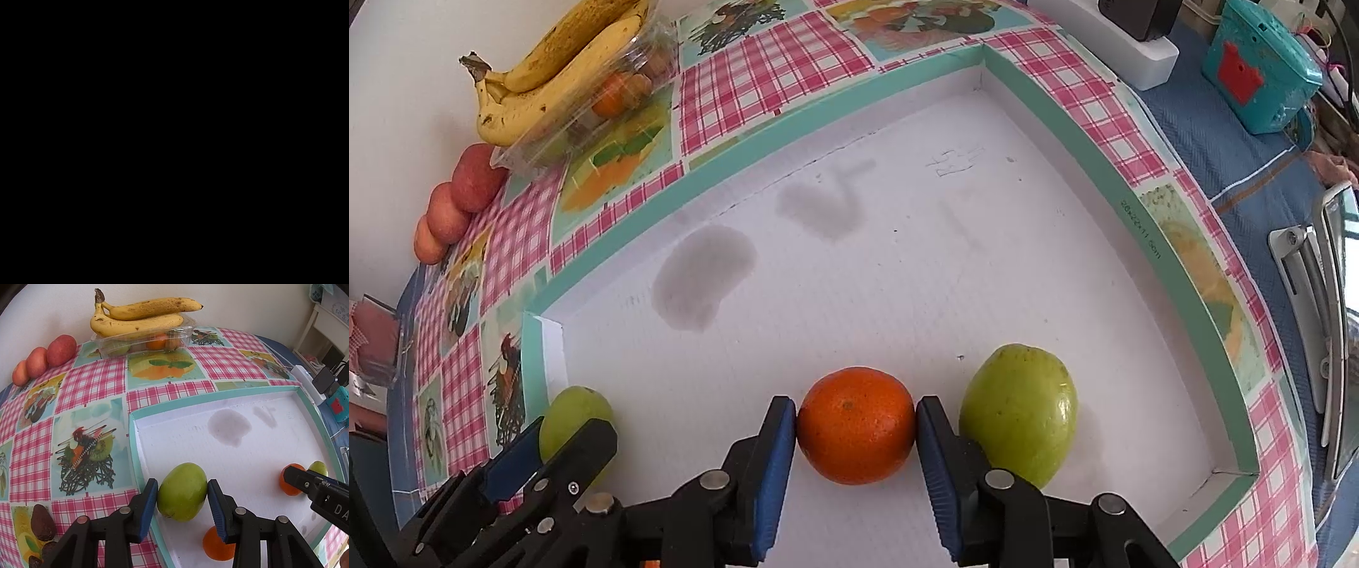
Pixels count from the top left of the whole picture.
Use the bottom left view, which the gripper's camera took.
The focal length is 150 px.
(1) Does the glossy oilcloth tablecloth near [94, 379] lie beyond 40 cm of the camera?
Solution: No.
(2) How far is the glossy oilcloth tablecloth near [94, 379] away from the point at [190, 447] (cm)?
Solution: 19
(3) Depth reading at the point at [77, 387] (cm)?
Solution: 20
(4) I want the one farther from the camera, the point at [223, 516] or the point at [190, 447].
Solution: point at [190, 447]
